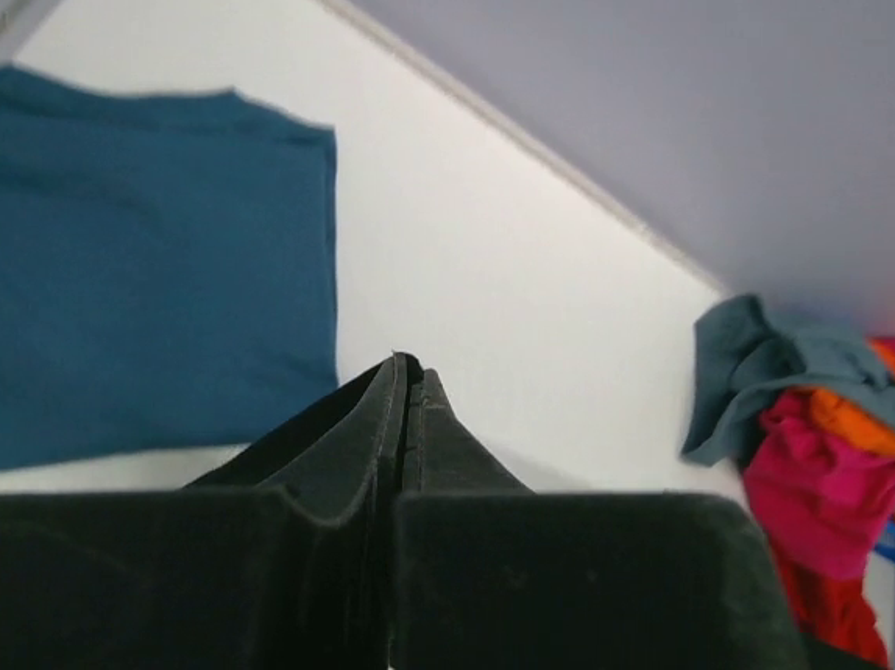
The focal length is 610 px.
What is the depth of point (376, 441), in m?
0.095
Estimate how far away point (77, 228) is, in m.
0.401
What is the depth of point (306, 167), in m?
0.486
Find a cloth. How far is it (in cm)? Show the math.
Pixel: (137, 299)
Opposite edges: (137, 98), (137, 449)
Apparent size = 449 − 98 = 351 px
True size ≈ 24.7 cm
Distance = focal length × true size / apparent size = 610 × 24.7 / 351 = 42.9 cm
